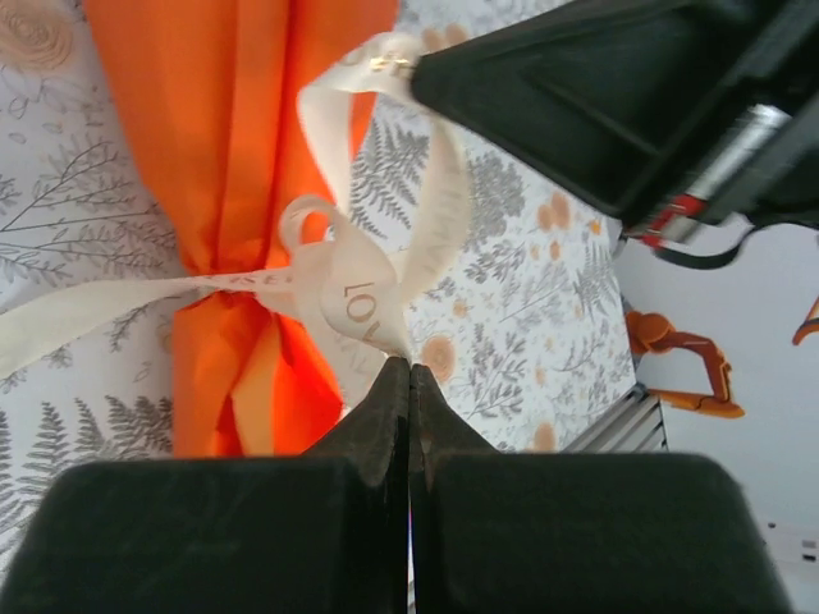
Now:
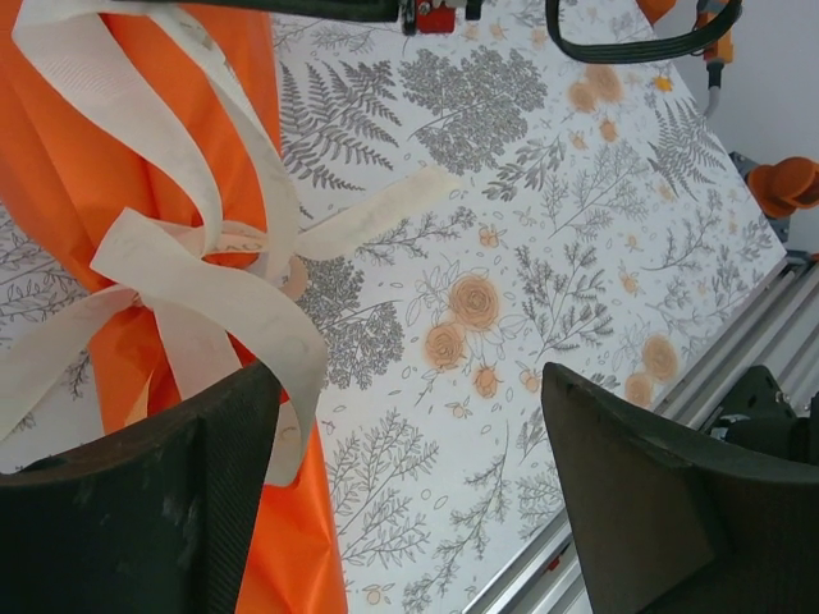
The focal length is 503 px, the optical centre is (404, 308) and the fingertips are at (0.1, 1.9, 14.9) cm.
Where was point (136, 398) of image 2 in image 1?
[231, 378]
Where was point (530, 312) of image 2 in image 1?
[472, 379]
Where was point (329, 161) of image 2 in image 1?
[367, 205]
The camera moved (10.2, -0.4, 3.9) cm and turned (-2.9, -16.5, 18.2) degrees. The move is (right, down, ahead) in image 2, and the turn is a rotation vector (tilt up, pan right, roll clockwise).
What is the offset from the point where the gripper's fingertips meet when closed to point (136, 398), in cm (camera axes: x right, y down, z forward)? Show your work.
In image 1: (231, 378)
Lens distortion: small
With the camera's turn undone = (231, 378) rotated by (2.9, 16.5, -18.2) degrees = (405, 375)
Parallax in x = 405 - 136 = 269 px
Pixels from centre = 405 - 404 = 1 px
Depth = (focal length * move right - pixels from centre * move ahead) / parallax = (503 * 10.2 - 1 * 3.9) / 269 = (5130.6 - 3.9) / 269 = 5126.7 / 269 = 19.1 cm
Right of the camera = (x - centre x) * depth / focal length = (136 - 404) * 19.1 / 503 = -10.2 cm
Down from the camera = (y - centre y) * depth / focal length = (398 - 308) * 19.1 / 503 = 3.4 cm
From the fingertips = (right, down, depth) - fingertips = (-10.2, 3.4, 19.1) - (0.1, 1.9, 14.9) = (-10.3, 1.5, 4.2) cm
Between the fingers? no
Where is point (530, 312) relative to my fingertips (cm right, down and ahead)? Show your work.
In image 1: (472, 379)
Lens distortion: small
With the camera's turn undone = (472, 379) rotated by (2.9, 16.5, -18.2) degrees = (644, 308)
Parallax in x = 644 - 530 = 114 px
Pixels from centre = 644 - 404 = 240 px
Depth = (focal length * move right - pixels from centre * move ahead) / parallax = (503 * 10.2 - 240 * 3.9) / 114 = (5130.6 - 936) / 114 = 4194.6 / 114 = 36.8 cm
Right of the camera = (x - centre x) * depth / focal length = (530 - 404) * 36.8 / 503 = 9.2 cm
Down from the camera = (y - centre y) * depth / focal length = (312 - 308) * 36.8 / 503 = 0.3 cm
From the fingertips = (right, down, depth) - fingertips = (9.2, 0.3, 36.8) - (0.1, 1.9, 14.9) = (9.1, -1.6, 21.9) cm
Between the fingers? no
